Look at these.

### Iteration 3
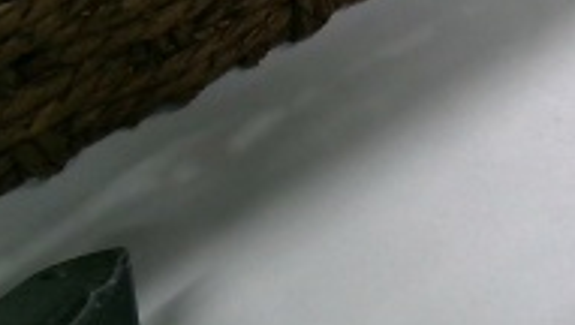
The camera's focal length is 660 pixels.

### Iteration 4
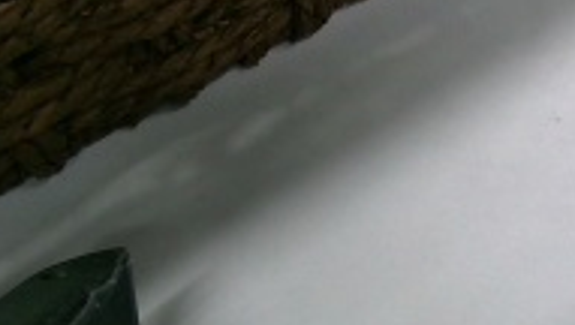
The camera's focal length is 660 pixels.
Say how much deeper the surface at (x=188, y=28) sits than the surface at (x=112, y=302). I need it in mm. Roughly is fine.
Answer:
~33mm.
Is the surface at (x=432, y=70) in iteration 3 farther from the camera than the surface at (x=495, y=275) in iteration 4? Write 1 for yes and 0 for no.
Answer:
1
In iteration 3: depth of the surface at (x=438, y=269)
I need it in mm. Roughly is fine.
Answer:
~101mm.
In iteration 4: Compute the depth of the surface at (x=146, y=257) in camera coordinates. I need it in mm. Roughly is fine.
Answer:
~108mm.
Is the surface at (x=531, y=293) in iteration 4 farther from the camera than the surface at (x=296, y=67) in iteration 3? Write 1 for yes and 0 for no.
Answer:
0
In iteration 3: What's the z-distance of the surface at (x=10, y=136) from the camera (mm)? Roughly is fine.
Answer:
~107mm.
